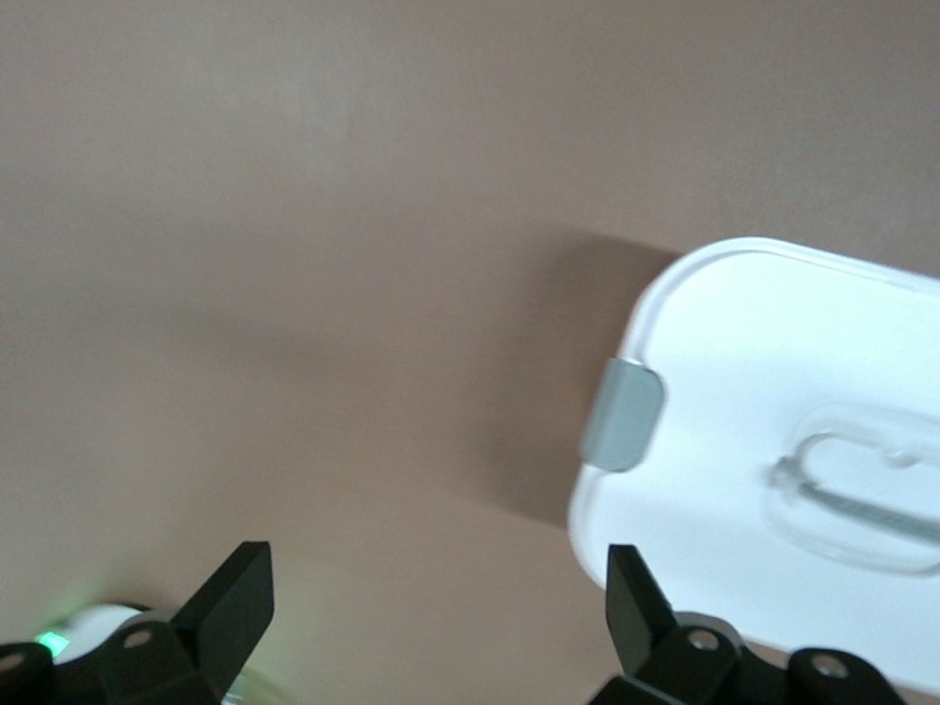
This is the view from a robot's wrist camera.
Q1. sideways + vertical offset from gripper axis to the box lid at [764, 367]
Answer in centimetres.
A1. You'd move 17.1 centimetres to the right and 4.4 centimetres up.

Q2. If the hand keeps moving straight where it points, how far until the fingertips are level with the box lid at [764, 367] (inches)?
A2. 6.1 inches forward.

